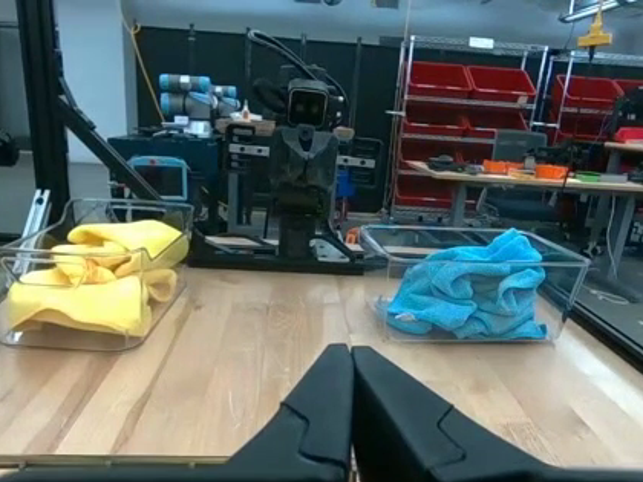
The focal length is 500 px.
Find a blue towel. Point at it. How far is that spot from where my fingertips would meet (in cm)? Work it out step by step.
Where the fingertips would meet: pixel (354, 361), depth ≈ 10.9 cm
Blue towel: pixel (467, 291), depth ≈ 55.1 cm
Ahead = object depth - fingertip depth = 55.1 - 10.9 = 44.2 cm
Right of the fingertips ≈ 16.8 cm
Down from the fingertips ≈ -0.2 cm
Total distance = sqrt(ahead^2 + right^2 + down^2) = sqrt(44.2^2 + 16.8^2 + (-0.2)^2) = 47.3 cm
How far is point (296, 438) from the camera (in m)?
0.065
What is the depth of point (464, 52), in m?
3.830
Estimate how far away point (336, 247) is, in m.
0.789
